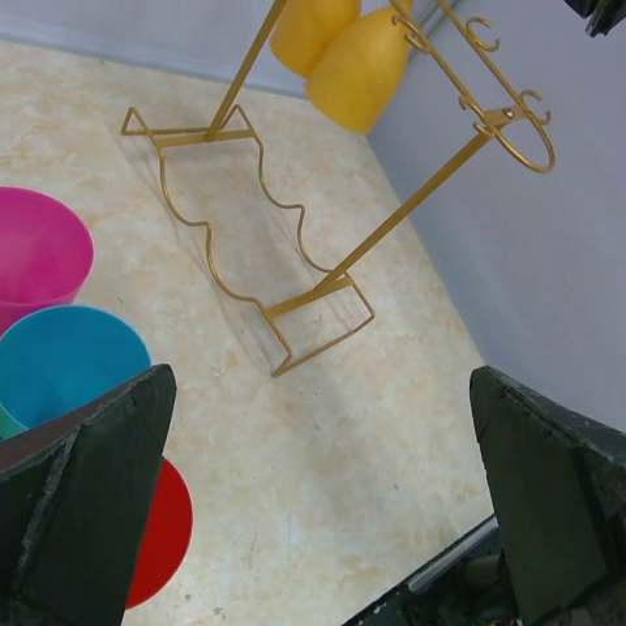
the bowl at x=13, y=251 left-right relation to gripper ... Left
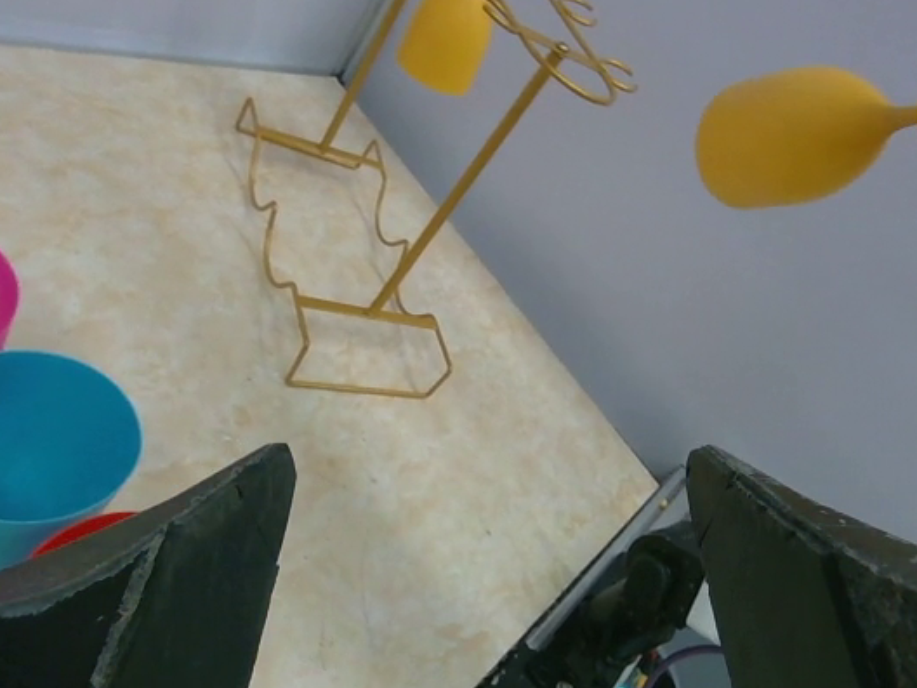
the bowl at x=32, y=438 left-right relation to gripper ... Left
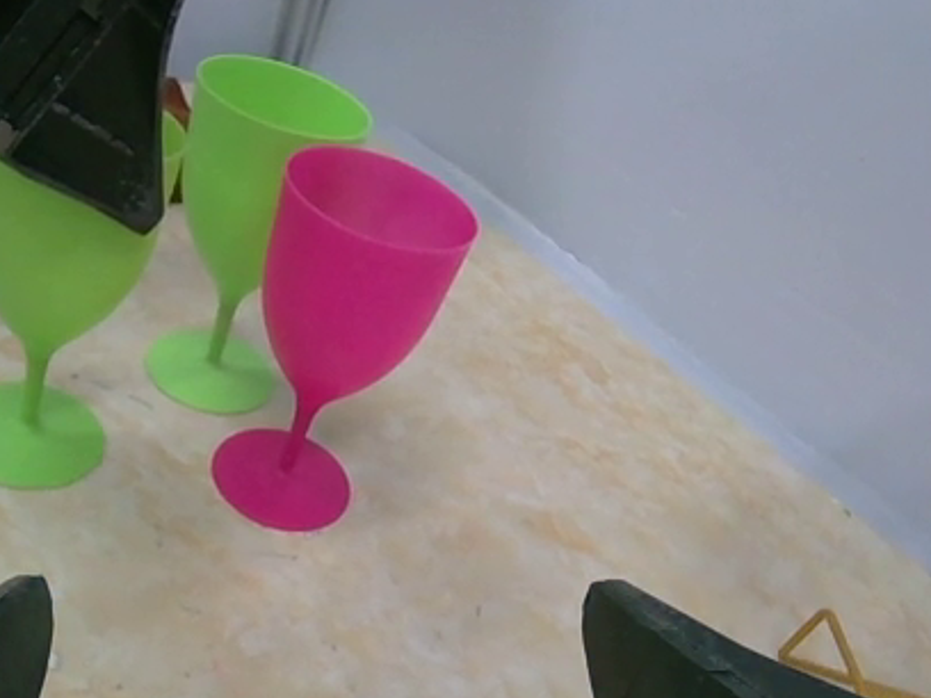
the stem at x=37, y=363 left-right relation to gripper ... Left
